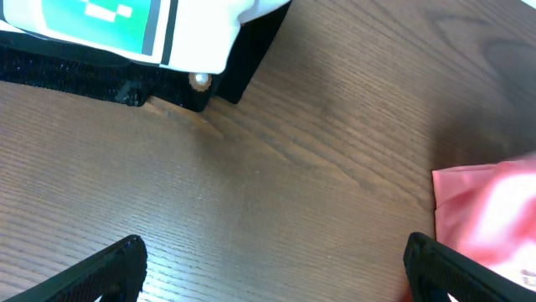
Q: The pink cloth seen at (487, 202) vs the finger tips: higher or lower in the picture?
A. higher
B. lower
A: A. higher
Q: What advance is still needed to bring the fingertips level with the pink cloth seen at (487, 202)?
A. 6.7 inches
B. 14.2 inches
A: A. 6.7 inches
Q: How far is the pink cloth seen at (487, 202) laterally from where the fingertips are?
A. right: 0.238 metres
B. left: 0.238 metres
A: A. right: 0.238 metres
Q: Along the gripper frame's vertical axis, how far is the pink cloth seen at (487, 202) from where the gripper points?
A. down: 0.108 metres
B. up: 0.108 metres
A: A. down: 0.108 metres
